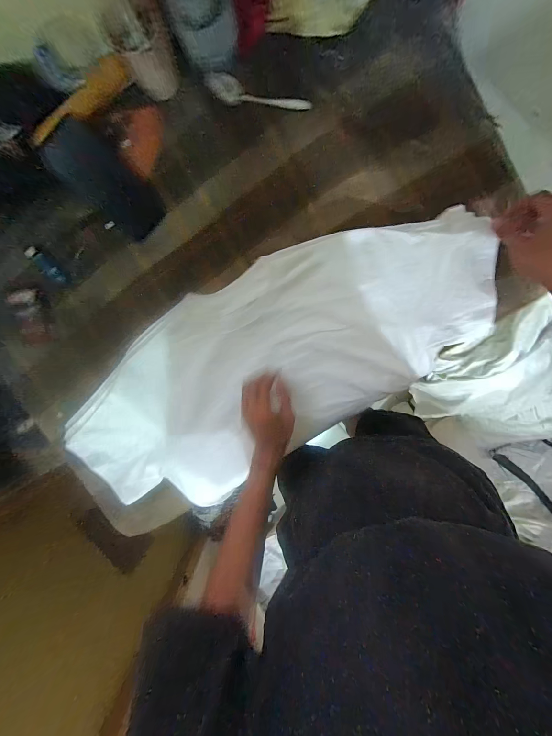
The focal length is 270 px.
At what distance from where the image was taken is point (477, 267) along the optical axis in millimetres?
450

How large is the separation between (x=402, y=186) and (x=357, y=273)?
0.577ft

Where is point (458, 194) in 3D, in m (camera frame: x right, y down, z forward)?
(0.321, -0.306, 0.470)

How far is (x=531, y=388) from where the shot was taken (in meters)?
0.677

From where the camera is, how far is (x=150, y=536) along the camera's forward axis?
1.940ft

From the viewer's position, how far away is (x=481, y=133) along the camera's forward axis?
45.1 centimetres

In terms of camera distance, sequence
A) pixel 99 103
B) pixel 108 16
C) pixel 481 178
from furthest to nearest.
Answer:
pixel 481 178 → pixel 99 103 → pixel 108 16

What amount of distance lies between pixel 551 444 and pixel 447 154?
2.631 feet

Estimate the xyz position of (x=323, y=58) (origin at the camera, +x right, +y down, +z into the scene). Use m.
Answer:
(0.076, -0.502, 0.433)

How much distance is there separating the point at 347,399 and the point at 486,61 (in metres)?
0.655

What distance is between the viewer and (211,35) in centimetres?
39.9

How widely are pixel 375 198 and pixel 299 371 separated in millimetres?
346

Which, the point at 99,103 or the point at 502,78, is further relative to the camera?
the point at 502,78

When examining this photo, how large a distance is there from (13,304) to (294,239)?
53.9 cm

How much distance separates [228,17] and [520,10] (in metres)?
0.450

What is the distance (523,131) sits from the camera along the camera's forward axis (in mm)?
502

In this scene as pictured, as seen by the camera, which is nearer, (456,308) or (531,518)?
(456,308)

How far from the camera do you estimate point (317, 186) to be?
49.4 centimetres

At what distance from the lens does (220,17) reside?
0.391 metres

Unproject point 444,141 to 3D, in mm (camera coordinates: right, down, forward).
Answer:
(290, -390, 460)

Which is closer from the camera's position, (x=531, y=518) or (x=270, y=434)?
(x=270, y=434)

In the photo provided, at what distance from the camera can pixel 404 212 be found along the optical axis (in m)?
0.491

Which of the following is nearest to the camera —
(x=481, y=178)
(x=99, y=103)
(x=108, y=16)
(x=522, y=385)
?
(x=108, y=16)
